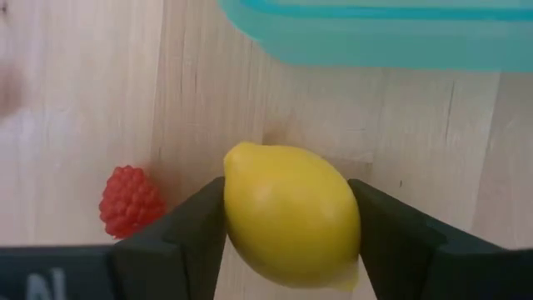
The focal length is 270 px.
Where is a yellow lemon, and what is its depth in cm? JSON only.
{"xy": [291, 204], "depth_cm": 7.8}
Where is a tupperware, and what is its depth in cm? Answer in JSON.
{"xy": [467, 34], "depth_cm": 11.1}
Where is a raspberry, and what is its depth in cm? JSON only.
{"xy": [132, 204], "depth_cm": 10.1}
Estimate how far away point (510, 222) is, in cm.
11.6
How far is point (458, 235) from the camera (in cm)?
6.1
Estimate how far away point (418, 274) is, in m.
0.064
